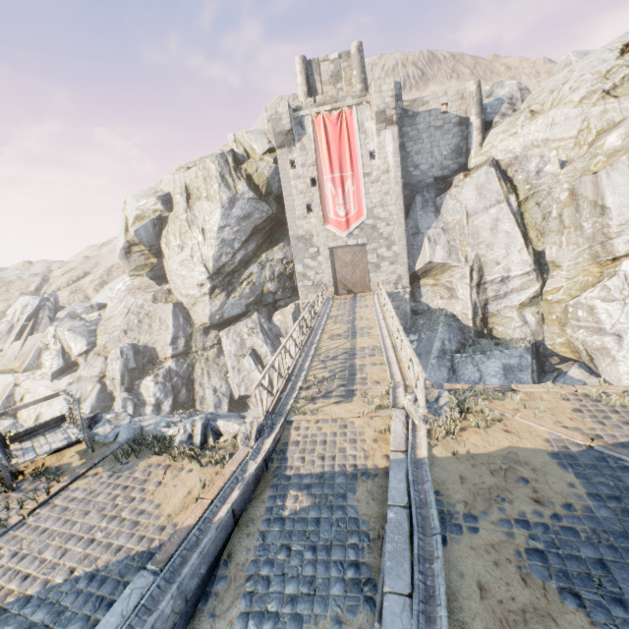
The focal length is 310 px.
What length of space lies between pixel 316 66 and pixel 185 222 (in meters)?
17.5

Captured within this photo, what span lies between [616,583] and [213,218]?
2753cm

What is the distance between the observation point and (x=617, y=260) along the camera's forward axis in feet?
54.3

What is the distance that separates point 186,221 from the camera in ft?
90.3

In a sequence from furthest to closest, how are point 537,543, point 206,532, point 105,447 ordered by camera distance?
point 105,447 → point 206,532 → point 537,543

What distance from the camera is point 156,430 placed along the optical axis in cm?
930

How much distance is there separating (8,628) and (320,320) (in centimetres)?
1554

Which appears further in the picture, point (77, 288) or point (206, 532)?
point (77, 288)

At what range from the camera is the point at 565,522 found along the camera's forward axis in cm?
494

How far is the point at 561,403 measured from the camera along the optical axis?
25.9 ft

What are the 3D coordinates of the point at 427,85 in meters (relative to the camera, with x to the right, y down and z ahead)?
(27.15, -55.13, 75.88)

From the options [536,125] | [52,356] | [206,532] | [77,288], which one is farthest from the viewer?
[77,288]

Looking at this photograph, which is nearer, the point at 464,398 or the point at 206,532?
the point at 206,532

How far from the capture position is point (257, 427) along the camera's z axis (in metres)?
8.23

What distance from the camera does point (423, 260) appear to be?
969 inches

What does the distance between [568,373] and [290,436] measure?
695 inches

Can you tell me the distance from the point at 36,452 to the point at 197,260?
20717 mm

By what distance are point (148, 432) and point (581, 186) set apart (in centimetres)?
2559

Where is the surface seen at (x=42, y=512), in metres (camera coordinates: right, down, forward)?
(-5.84, 4.26, 6.76)

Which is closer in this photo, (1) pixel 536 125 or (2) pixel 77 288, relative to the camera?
(1) pixel 536 125

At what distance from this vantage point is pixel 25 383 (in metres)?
27.9

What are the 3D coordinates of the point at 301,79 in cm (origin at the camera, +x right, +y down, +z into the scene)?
(-113, -2006, 2680)

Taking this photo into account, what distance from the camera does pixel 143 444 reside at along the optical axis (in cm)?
866
